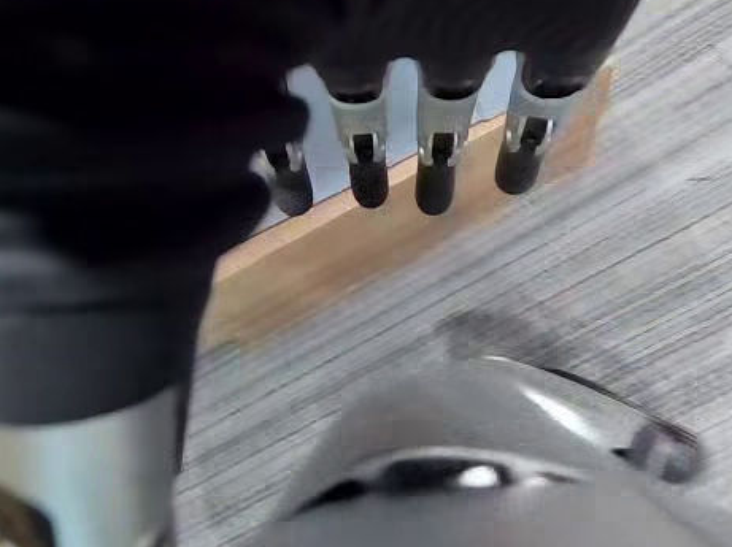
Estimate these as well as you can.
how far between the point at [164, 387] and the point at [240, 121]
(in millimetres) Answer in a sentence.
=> The distance of the point at [164, 387] from the point at [240, 121] is about 39 millimetres.
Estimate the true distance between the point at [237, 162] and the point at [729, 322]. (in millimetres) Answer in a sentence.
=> In the real scene, the point at [237, 162] and the point at [729, 322] are separated by 557 millimetres, point to point.
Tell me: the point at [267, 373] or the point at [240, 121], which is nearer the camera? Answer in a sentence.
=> Of the two, the point at [267, 373] and the point at [240, 121], the one nearest the camera is the point at [240, 121].
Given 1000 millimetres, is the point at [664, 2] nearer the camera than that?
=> Yes
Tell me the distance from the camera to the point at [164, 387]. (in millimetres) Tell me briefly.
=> The scene depth at the point at [164, 387] is 72 millimetres.
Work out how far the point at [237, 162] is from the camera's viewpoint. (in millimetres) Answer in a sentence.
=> The point at [237, 162] appears at a camera distance of 66 millimetres.
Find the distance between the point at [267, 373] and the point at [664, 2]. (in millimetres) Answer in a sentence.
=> Going straight from the point at [267, 373] to the point at [664, 2] covers 622 millimetres.
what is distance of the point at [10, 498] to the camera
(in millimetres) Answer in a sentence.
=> The distance from the camera to the point at [10, 498] comes out to 71 millimetres.
